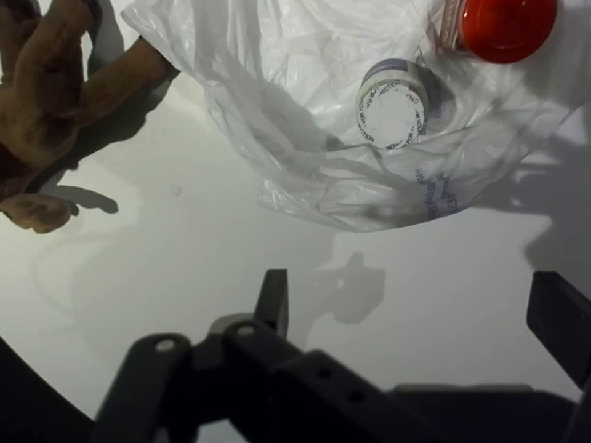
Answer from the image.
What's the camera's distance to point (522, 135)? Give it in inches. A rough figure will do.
11 inches
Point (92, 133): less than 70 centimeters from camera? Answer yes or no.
Yes
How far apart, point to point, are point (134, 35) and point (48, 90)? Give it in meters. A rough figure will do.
0.09 meters
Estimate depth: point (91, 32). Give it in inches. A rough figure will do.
15 inches
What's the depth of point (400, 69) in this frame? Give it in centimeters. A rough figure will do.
28 centimeters
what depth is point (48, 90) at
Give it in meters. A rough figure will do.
0.31 meters
